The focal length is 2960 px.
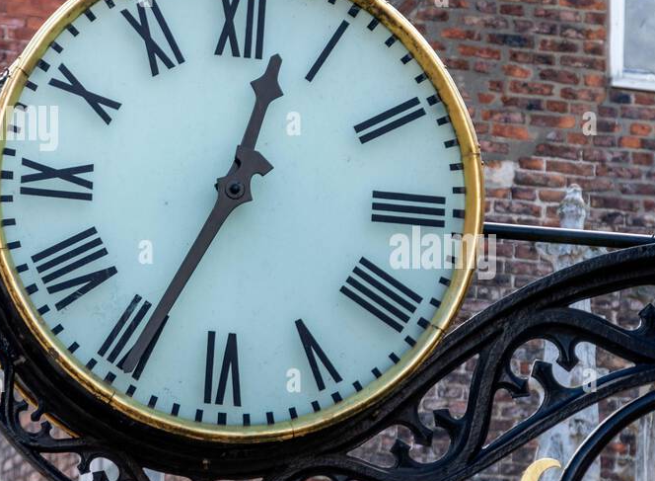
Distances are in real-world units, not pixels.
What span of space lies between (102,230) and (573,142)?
985 cm

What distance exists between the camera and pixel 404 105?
676cm

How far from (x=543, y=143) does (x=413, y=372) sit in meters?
9.64

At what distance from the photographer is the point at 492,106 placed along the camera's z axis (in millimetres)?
16042

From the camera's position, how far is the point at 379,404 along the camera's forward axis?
6.58m

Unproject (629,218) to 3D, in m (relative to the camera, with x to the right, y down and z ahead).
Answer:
(1.67, -0.12, 16.25)

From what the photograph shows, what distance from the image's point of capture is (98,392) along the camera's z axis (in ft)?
21.0

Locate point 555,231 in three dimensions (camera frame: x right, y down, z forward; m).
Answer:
(0.52, -0.02, 6.75)

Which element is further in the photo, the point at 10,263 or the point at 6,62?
the point at 6,62

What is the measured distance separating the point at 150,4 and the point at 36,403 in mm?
942

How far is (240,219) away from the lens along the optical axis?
21.8 ft

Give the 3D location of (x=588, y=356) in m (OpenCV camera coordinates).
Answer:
(1.29, 0.57, 14.63)

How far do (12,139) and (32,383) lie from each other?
21.2 inches

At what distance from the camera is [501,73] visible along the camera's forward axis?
16121 millimetres

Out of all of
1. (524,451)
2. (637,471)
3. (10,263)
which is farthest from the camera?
(524,451)

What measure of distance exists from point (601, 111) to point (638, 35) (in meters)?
0.62

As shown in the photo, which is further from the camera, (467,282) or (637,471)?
(637,471)

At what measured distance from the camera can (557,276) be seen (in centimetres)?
673

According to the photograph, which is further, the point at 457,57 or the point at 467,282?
the point at 457,57

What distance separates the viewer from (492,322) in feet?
22.0

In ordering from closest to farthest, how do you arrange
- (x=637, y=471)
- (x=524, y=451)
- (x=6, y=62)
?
1. (x=637, y=471)
2. (x=524, y=451)
3. (x=6, y=62)

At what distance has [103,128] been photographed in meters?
6.63

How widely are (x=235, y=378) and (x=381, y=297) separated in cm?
38
